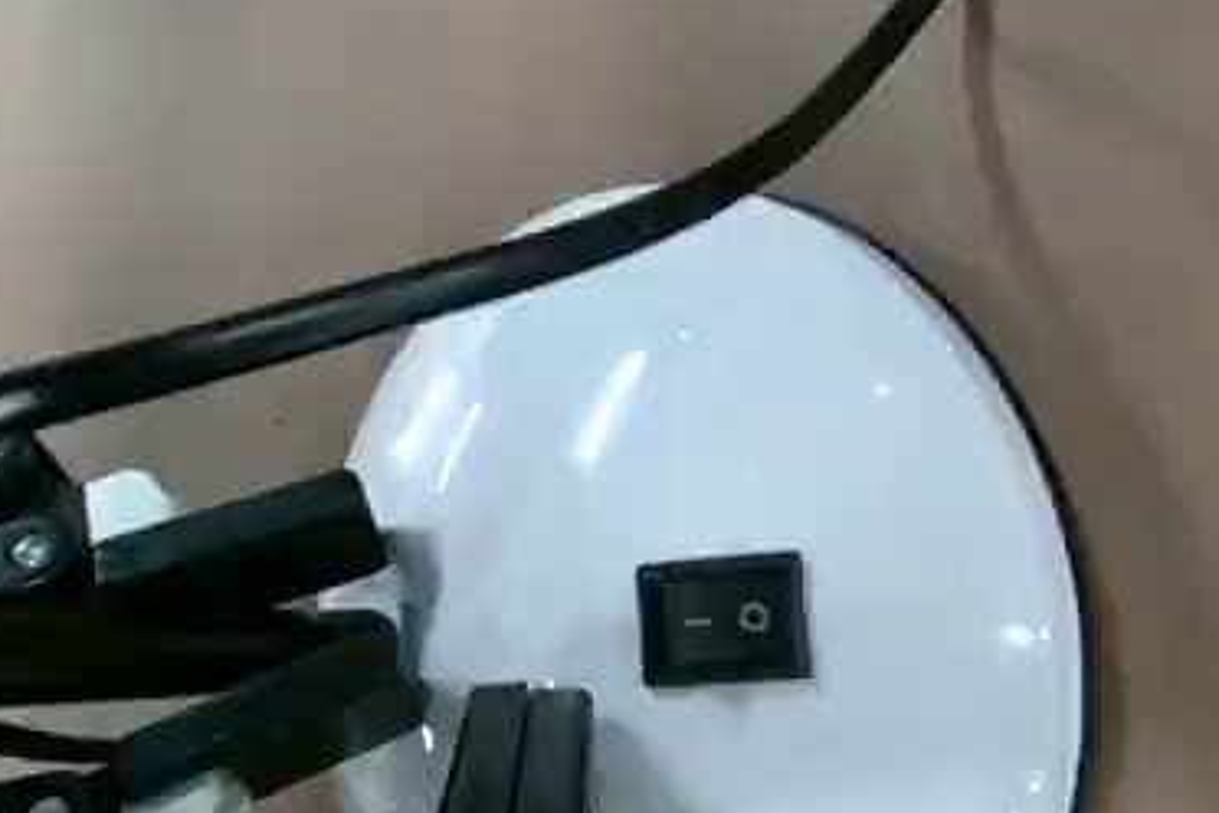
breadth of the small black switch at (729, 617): 1.6 centimetres
